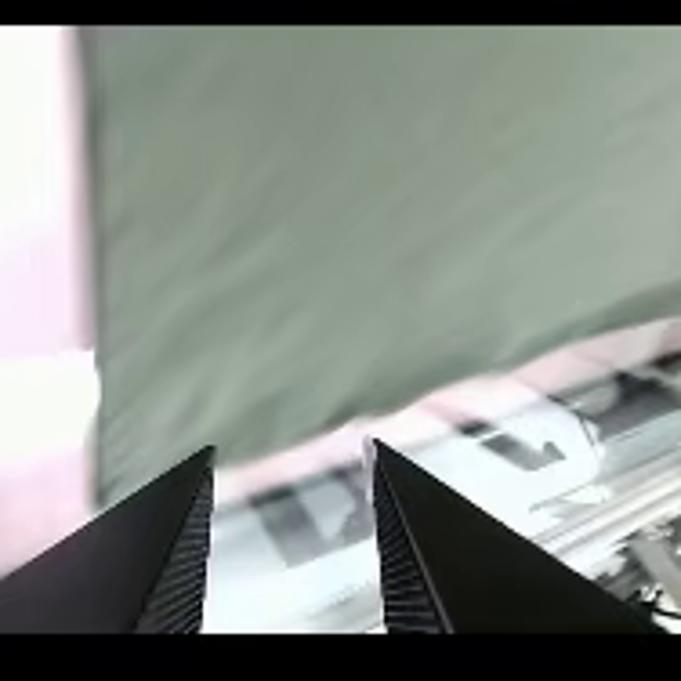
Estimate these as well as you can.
Which is at less depth: the spot at (x=632, y=291) or the spot at (x=85, y=124)?
spot at (x=85, y=124)
What is the Euclidean distance between the spot at (x=85, y=124) and the spot at (x=59, y=219) (cm)? Number only.
2.5
camera to the spot at (x=599, y=530) distance pls
(in cm) Number only.
60.7
How far apart are the spot at (x=650, y=425) and the spot at (x=668, y=237) in real space, point to point (cm)? Number only.
17.6
